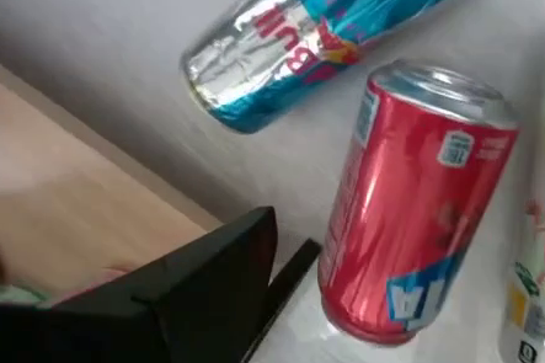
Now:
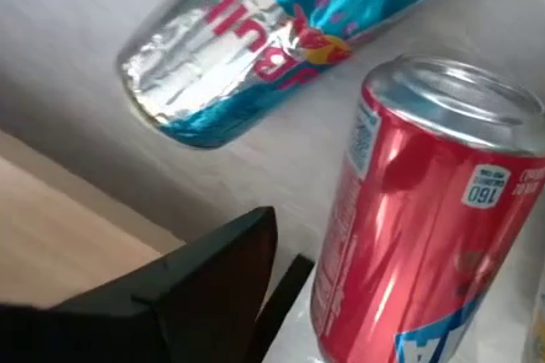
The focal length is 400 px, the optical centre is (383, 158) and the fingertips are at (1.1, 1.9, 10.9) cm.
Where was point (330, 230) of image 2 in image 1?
[337, 201]
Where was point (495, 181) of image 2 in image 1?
[462, 145]
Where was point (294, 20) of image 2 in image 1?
[320, 26]
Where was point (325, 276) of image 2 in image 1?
[332, 236]
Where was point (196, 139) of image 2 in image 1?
[236, 122]
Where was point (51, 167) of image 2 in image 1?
[114, 150]
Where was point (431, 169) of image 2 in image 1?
[417, 136]
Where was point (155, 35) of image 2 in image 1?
[214, 38]
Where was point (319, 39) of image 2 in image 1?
[337, 43]
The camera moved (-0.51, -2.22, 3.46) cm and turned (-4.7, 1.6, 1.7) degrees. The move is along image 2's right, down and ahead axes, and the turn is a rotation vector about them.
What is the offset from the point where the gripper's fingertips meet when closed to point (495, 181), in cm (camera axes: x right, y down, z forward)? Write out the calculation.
Same point in image 1: (462, 145)
Lens distortion: small
Without the rotation = (462, 145) rotated by (4.7, -1.6, -1.7) degrees = (450, 110)
Parallax in y = 110 − 181 = -71 px
Pixels from centre = 110 − 158 = -48 px
Depth = (focal length × move down − pixels from centre × move ahead) ÷ parallax = (400 × (-2.22) − (-48) × 3.46) ÷ (-71) = (-888 − (-166.08)) ÷ (-71) = -721.92 ÷ (-71) = 10.2 cm
Right of the camera = (x − centre x) × depth ÷ focal length = (495 − 383) × 10.2 ÷ 400 = 2.9 cm
Down from the camera = (y − centre y) × depth ÷ focal length = (181 − 158) × 10.2 ÷ 400 = 0.6 cm
Offset = (right, down, depth) − fingertips = (2.9, 0.6, 10.2) − (1.1, 1.9, 10.9) = (1.8, -1.3, -0.7) cm
Is that point where the fingertips would close? maybe
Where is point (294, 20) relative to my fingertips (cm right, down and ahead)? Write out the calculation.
Same point in image 1: (320, 26)
Lens distortion: small
Without the rotation = (320, 26) rotated by (4.7, -1.6, -1.7) degrees = (302, -10)
Parallax in y = -10 − 20 = -30 px
Pixels from centre = -10 − 158 = -168 px
Depth = (focal length × move down − pixels from centre × move ahead) ÷ parallax = (400 × (-2.22) − (-168) × 3.46) ÷ (-30) = (-888 − (-581.28)) ÷ (-30) = -306.72 ÷ (-30) = 10.2 cm
Right of the camera = (x − centre x) × depth ÷ focal length = (294 − 383) × 10.2 ÷ 400 = -2.3 cm
Down from the camera = (y − centre y) × depth ÷ focal length = (20 − 158) × 10.2 ÷ 400 = -3.5 cm
Offset = (right, down, depth) − fingertips = (-2.3, -3.5, 10.2) − (1.1, 1.9, 10.9) = (-3.4, -5.4, -0.7) cm
Is that point where the fingertips would close? no
